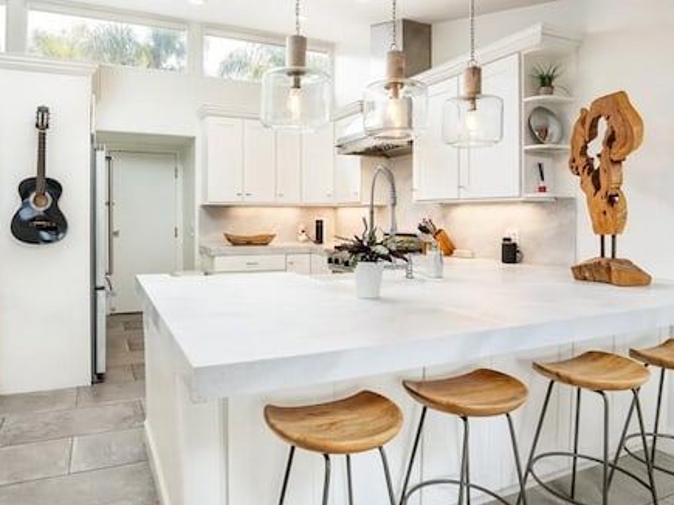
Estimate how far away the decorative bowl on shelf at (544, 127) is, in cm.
303.3
